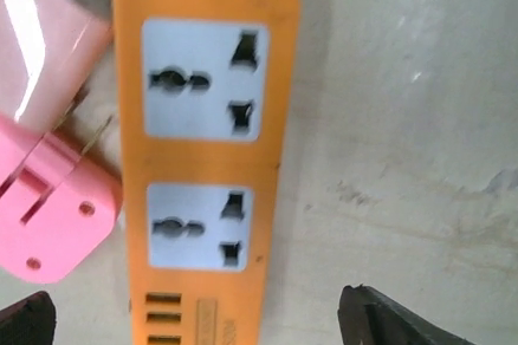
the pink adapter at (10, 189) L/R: Left
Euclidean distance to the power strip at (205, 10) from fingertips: 7.8 cm
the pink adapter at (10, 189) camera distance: 17.8 cm
